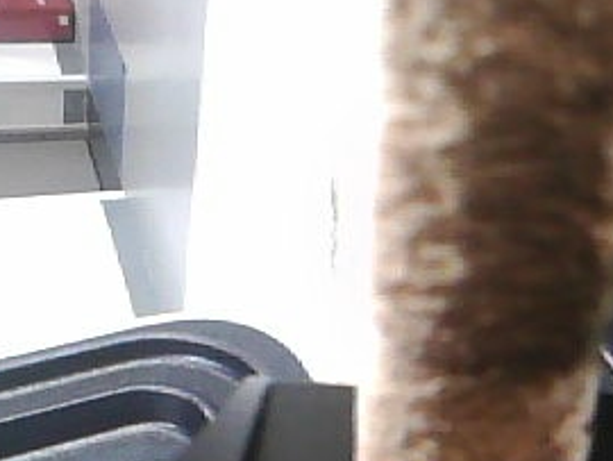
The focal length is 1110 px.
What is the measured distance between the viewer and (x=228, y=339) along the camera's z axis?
7.97 inches

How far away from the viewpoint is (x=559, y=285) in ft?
0.220

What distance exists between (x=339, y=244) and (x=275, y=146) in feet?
0.286

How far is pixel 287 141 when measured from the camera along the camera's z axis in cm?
47.5

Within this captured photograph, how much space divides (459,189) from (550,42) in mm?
10

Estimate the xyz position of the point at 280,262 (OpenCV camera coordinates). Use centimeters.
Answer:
(-1.1, 1.4, 49.2)

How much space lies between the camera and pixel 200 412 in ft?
0.646

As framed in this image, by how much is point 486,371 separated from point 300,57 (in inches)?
15.28

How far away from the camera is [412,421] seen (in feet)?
0.246

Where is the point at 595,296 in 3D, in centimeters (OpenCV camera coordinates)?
(1.8, 0.4, 6.8)

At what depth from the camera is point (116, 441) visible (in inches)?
7.72

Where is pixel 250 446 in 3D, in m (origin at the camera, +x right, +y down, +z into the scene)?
(-0.005, 0.020, 0.103)

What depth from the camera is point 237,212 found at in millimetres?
554

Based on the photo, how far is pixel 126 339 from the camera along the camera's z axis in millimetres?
200

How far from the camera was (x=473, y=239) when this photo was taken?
65 millimetres
